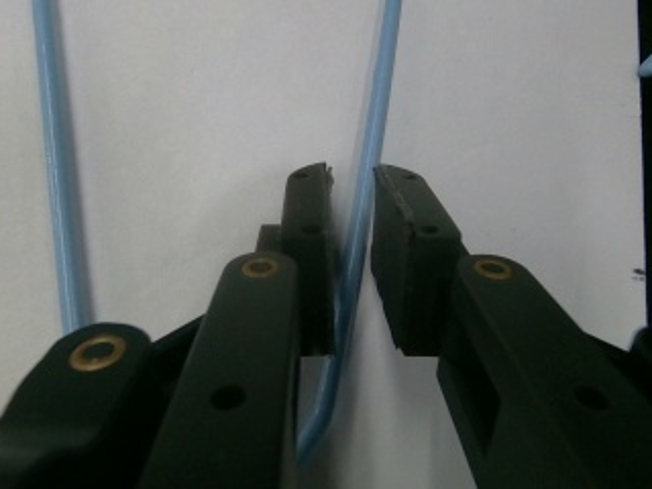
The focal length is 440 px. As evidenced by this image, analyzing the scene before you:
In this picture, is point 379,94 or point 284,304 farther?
point 379,94

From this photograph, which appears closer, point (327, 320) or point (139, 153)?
point (327, 320)

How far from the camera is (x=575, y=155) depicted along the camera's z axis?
4.88 inches

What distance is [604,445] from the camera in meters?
0.041

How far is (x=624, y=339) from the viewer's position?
0.104 metres

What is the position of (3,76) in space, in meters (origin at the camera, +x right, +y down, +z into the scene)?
(-0.086, -0.045, 0.116)

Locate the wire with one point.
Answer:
(361, 245)

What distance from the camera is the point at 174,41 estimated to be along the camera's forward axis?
0.123 meters

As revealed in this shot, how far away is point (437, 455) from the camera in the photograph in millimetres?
99

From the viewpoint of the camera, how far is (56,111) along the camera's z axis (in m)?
0.112

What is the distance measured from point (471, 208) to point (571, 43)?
7.1 centimetres

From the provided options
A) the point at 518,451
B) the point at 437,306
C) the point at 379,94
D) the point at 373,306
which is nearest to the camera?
the point at 518,451

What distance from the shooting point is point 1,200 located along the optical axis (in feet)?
0.352

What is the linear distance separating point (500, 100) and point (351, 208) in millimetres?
59

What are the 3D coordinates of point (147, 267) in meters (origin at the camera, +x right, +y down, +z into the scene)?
(-0.043, 0.006, 0.106)

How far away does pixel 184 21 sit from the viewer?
125mm

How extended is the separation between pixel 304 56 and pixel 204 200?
5.1cm

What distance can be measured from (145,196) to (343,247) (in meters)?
0.051
